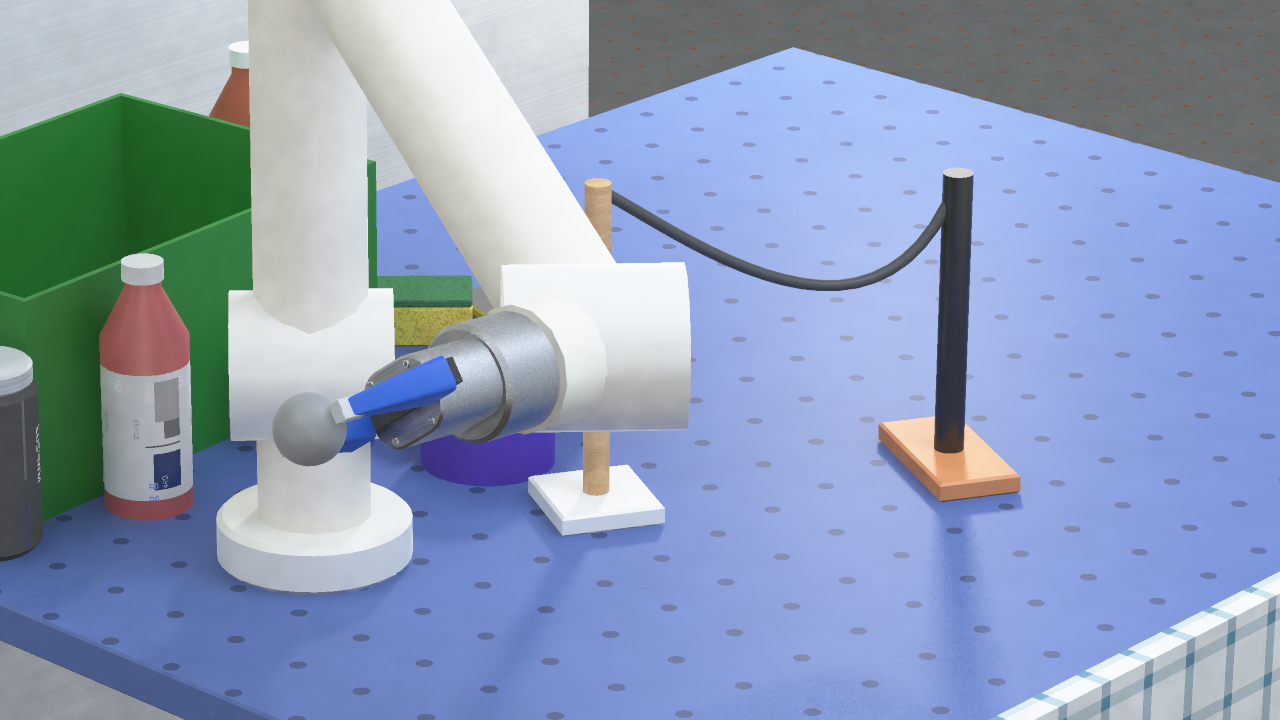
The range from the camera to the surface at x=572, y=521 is 3.56 meters.
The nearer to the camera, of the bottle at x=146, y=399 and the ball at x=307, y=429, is the ball.
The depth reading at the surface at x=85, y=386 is 3.58 meters.
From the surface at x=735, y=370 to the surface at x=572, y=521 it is 0.34 meters.
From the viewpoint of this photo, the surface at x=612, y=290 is 3.07 meters away.
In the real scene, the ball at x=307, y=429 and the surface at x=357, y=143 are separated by 0.55 meters, point to point.
